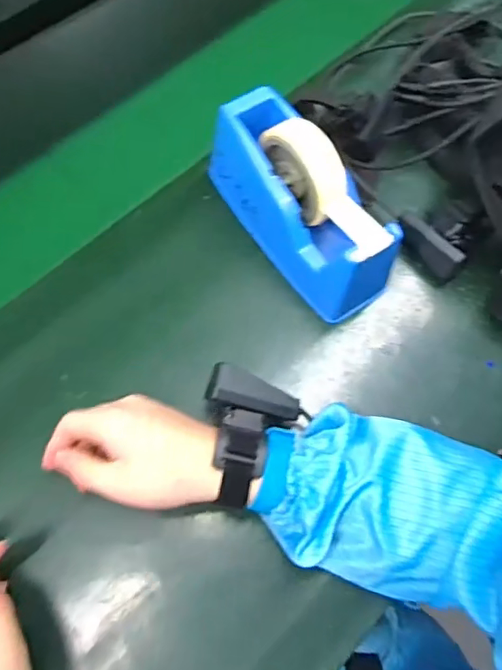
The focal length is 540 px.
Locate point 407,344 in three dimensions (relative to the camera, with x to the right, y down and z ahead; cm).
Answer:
(14.0, 0.8, 48.3)

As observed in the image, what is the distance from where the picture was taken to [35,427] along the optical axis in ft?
1.455

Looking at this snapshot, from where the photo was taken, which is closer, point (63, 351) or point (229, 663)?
point (229, 663)

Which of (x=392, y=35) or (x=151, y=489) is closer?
(x=151, y=489)

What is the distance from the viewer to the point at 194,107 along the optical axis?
612 millimetres

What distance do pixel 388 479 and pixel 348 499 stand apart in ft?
0.103

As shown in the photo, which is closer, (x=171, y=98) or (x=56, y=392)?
(x=56, y=392)

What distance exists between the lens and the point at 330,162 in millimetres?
419

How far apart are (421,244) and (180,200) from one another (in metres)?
0.235

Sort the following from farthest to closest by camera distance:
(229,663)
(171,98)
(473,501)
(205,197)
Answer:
(171,98) > (205,197) > (229,663) > (473,501)

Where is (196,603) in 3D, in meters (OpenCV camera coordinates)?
(-0.041, 0.200, 0.421)

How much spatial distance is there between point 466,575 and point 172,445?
20.3 centimetres

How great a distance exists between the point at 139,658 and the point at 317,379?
250mm

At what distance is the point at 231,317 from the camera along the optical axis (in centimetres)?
49.9

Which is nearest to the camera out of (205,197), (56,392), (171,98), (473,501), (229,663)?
(473,501)

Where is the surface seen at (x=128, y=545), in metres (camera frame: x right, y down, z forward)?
(-0.095, 0.163, 0.432)

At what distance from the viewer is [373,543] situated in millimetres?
366

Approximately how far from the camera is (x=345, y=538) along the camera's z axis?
38.0cm

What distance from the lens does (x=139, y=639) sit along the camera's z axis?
0.415 meters

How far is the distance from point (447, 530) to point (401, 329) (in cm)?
18.5

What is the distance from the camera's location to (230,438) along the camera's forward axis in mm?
371

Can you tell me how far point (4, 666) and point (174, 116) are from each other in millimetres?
526

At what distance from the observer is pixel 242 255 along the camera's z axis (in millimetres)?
515
